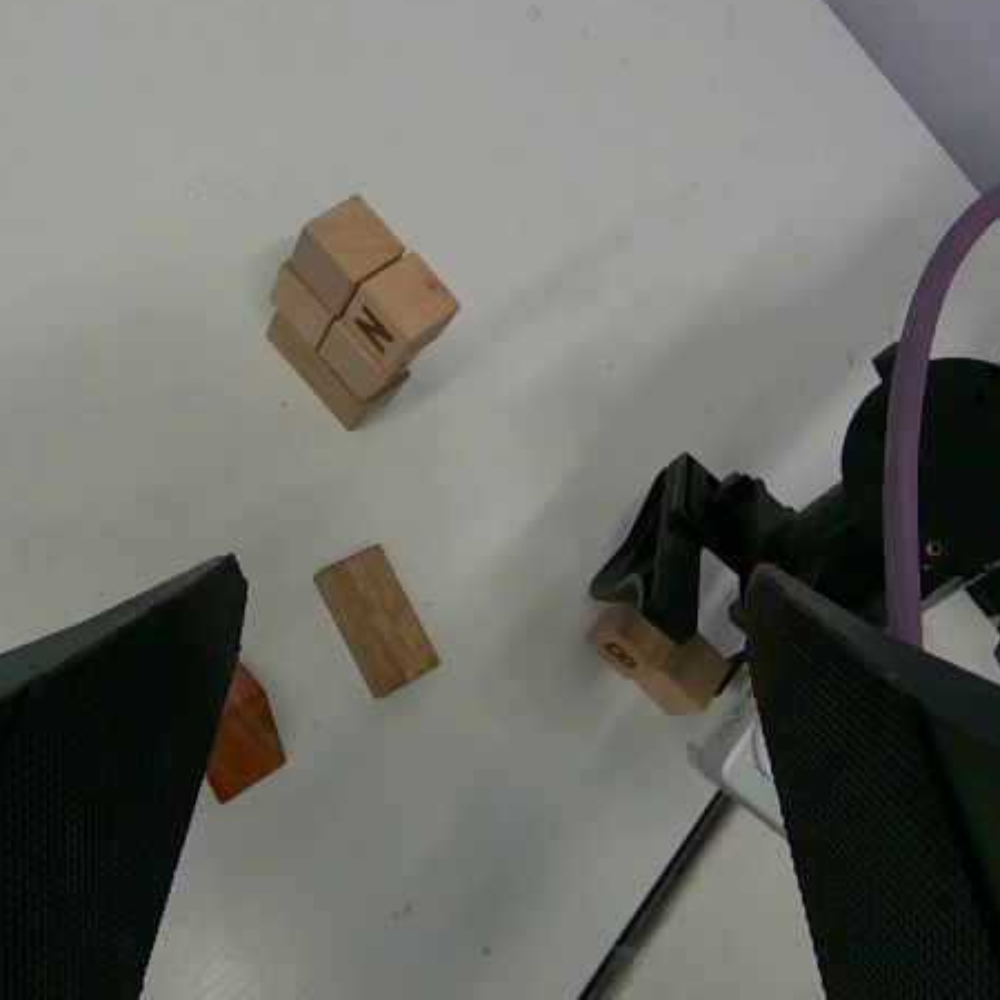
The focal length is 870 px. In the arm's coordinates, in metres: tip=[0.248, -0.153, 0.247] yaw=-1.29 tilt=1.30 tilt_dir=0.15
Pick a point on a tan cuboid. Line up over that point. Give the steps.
Tan cuboid: pixel (376, 621)
Where the gripper would land: (273, 714)
Offset right in the image ≈ 0.040 m
Offset up in the image ≈ 0.042 m
Image right, in the arm's axes = (cos(yaw), sin(yaw)) = (cos(-1.29), sin(-1.29)) = (0.277, -0.961)
Image up, in the arm's axes = (-sin(yaw), cos(yaw)) = (0.961, 0.277)
Move = offset right · image right + offset up · image up = 0.040 · (0.277, -0.961) + 0.042 · (0.961, 0.277) = (0.051, -0.027) m
New position = tip + move = (0.248, -0.153) + (0.051, -0.027) = (0.299, -0.180) m
Length of the move = √(0.051² + (-0.027)²) = 0.058 m
Lined up before the move (within 0.02 m)? 0.058 ≥ 0.02, so no
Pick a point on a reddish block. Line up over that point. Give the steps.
Reddish block: pixel (243, 736)
Where the gripper would land: (273, 714)
Offset right in the image ≈ -0.010 m
Offset up in the image ≈ -0.009 m
Image right, in the arm's axes = (cos(yaw), sin(yaw)) = (cos(-1.29), sin(-1.29)) = (0.277, -0.961)
Image up, in the arm's axes = (-sin(yaw), cos(yaw)) = (0.961, 0.277)
Move = offset right · image right + offset up · image up = -0.010 · (0.277, -0.961) + (-0.009) · (0.961, 0.277) = (-0.011, 0.007) m
New position = tip + move = (0.248, -0.153) + (-0.011, 0.007) = (0.237, -0.146) m
Length of the move = √((-0.011)² + 0.007²) = 0.013 m
Lined up before the move (within 0.02 m)? 0.013 < 0.02, so yes
